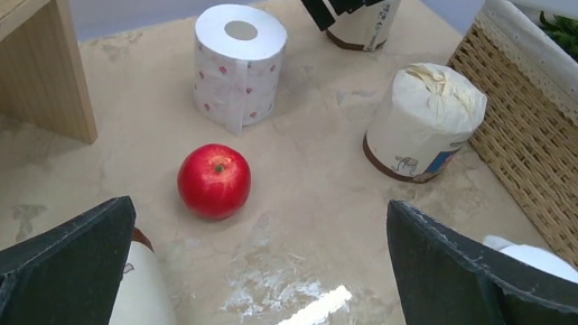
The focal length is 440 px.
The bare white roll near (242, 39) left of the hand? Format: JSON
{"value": true}
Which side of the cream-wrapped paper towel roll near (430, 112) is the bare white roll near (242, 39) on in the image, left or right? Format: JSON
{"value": "left"}
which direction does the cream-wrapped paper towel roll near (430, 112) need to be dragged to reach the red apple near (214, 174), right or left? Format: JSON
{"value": "left"}
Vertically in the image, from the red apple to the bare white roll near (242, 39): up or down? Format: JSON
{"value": "up"}
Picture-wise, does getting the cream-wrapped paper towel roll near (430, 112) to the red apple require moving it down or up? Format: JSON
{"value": "down"}
